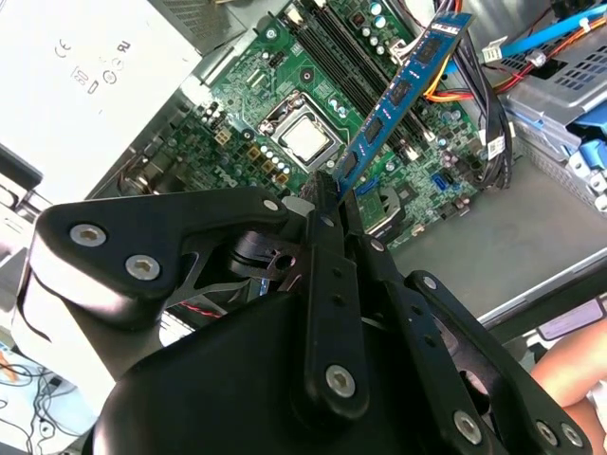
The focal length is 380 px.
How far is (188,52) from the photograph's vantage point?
17.7 cm

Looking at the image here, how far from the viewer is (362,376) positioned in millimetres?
70

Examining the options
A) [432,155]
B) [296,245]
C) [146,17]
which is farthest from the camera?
[432,155]

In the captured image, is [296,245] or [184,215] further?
[296,245]

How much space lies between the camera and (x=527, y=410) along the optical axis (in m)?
0.09

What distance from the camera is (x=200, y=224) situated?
96 mm

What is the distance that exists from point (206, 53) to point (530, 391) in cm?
18.8

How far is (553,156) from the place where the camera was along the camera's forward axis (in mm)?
256

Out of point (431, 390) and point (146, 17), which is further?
point (146, 17)

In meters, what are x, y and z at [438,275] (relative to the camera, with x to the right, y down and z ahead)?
(0.123, 0.046, 0.338)

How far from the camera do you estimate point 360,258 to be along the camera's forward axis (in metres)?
0.12

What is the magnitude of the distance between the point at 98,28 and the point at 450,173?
30.2 cm

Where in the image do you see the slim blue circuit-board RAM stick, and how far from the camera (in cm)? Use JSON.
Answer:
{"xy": [403, 90], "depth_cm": 15.0}

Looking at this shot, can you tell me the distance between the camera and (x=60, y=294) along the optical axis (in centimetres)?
7.3

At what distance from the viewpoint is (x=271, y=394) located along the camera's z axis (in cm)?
6.6

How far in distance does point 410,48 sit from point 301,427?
0.903ft

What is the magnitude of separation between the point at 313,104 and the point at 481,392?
275 millimetres

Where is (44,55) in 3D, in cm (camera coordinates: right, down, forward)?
(-12.4, -8.1, 17.9)
